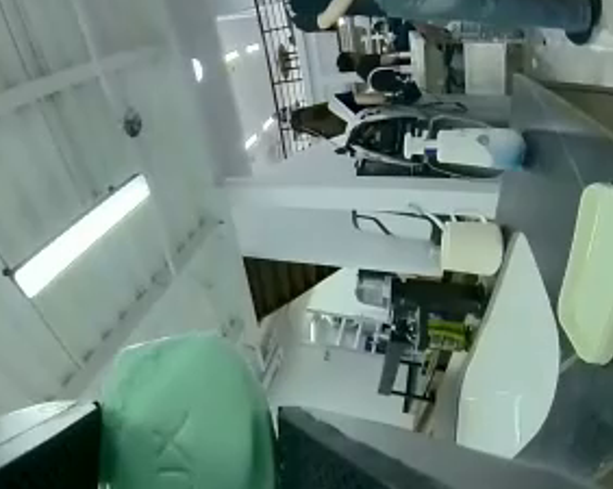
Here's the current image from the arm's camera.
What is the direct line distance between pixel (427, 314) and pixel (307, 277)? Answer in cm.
around 453.8 centimetres

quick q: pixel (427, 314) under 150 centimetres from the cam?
yes

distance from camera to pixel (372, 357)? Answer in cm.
around 543.6 centimetres

